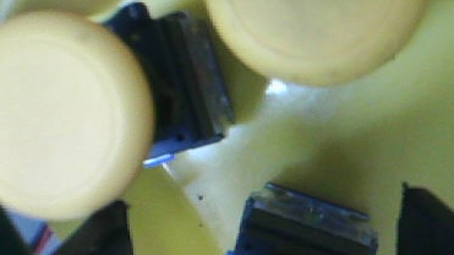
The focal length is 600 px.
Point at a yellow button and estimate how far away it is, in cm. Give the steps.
Location: (52, 108)
Endpoints: (2, 26), (101, 205)
Apparent span = sqrt((101 - 2)^2 + (205 - 26)^2) = 205 px
Physical span: about 3.7 cm
Depth = focal length * physical span / apparent span = 600 * 3.7 / 205 = 10.8 cm
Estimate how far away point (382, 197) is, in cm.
17.8
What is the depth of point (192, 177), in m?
0.187
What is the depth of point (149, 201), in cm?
17.9
